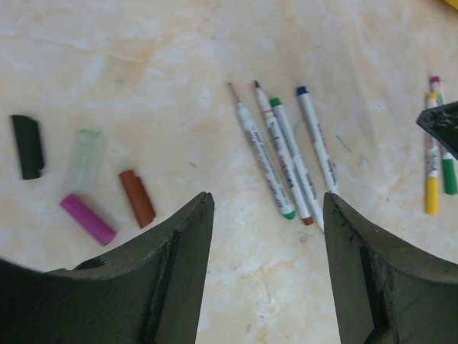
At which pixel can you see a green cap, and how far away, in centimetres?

column 449, row 183, 38.5 cm

